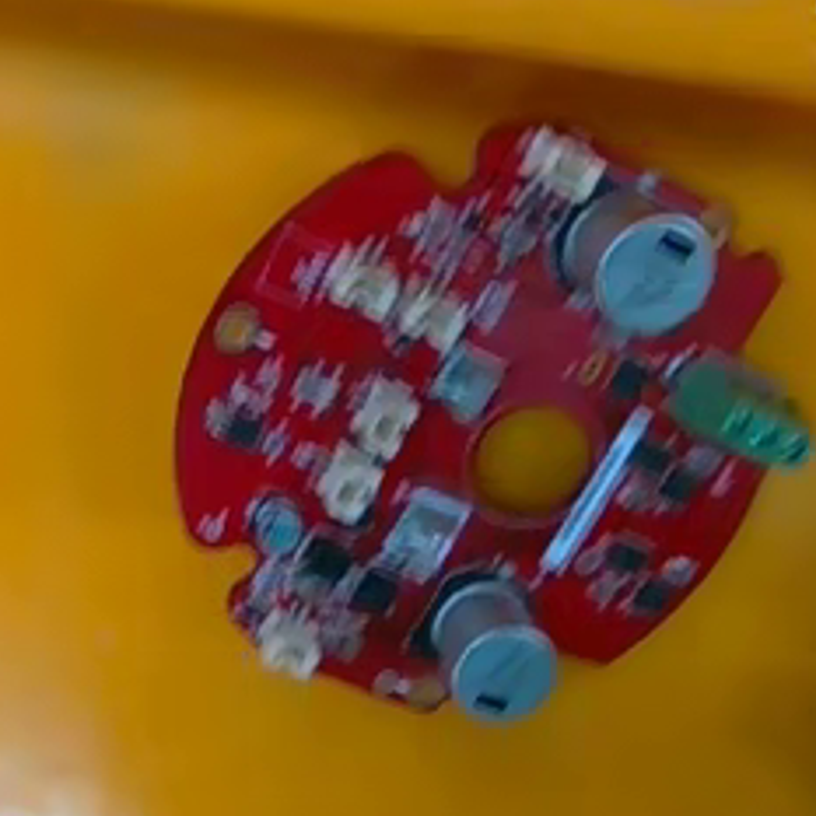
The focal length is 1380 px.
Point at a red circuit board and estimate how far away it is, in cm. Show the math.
Location: (446, 313)
Edges: (183, 390), (693, 436)
Size in the image = √((693 - 183)² + (436 - 390)²) = 512 px
Physical size ≈ 7.8 cm
Distance from the camera = focal length × physical size / size in the image = 1380 × 7.8 / 512 = 21.0 cm
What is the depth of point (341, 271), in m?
0.191
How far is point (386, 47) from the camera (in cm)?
19.6
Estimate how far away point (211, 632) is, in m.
0.225
